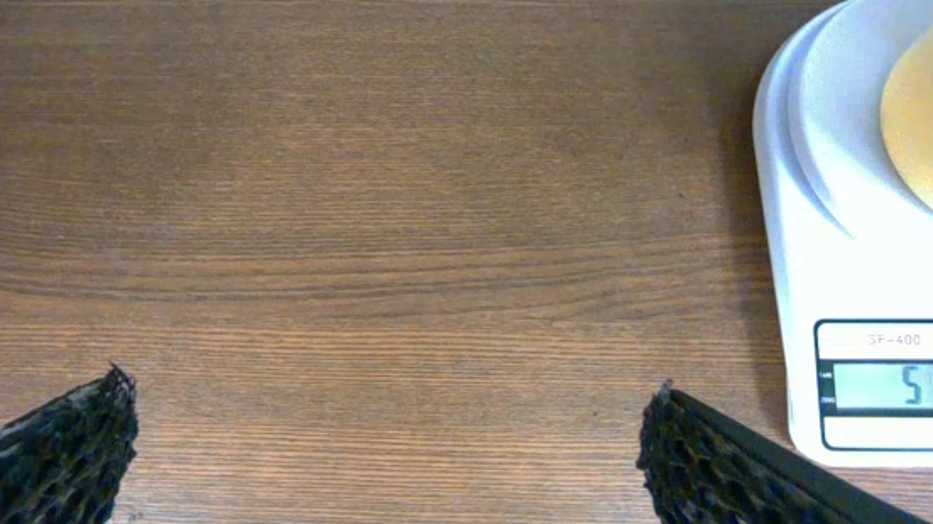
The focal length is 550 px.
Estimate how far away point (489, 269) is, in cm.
26.8
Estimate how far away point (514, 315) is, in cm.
26.2
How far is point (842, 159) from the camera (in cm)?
23.8
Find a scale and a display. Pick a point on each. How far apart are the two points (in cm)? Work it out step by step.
Scale: pixel (849, 225), depth ≈ 24.0 cm
Display: pixel (876, 386), depth ≈ 23.5 cm
Offset in the image plane ≈ 7.0 cm
Depth offset = 24.0 − 23.5 = 0.5 cm
Straight-line distance = √(offset in the image plane² + depth offset²) = √(7.0² + 0.5²) = 7.0 cm
